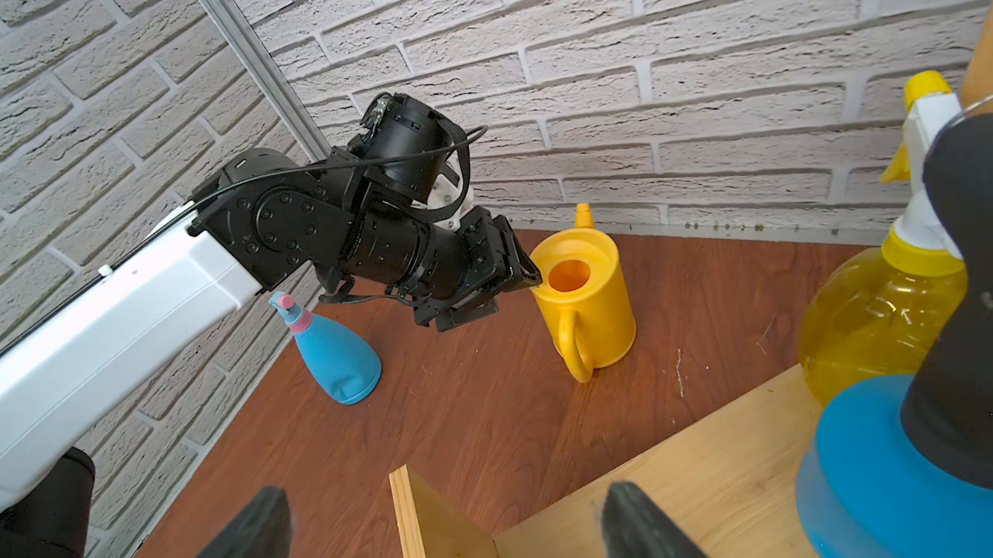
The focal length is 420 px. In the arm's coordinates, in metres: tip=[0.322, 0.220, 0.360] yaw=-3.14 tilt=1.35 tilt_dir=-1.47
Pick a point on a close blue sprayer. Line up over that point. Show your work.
Close blue sprayer: at (914, 526)
Going straight down, the gripper lands: below the image
Error right in the image ≈ 0.138 m
Error up in the image ≈ 0.033 m
Image right, in the arm's axes = (cos(yaw), sin(yaw)) = (cos(-3.14), sin(-3.14)) = (-1.000, -0.002)
Image up, in the arm's axes = (-sin(yaw), cos(yaw)) = (0.002, -1.000)
Move = error right * image right + error up * image up = 0.138 * (-1.000, -0.002) + 0.033 * (0.002, -1.000) = (-0.138, -0.033) m
New position = tip + move = (0.322, 0.220) + (-0.138, -0.033) = (0.184, 0.187) m
Distance to move = sqrt((-0.138)^2 + (-0.033)^2) = 0.142 m
Lined up already (within 0.02 m)? 0.142 >= 0.02, so no
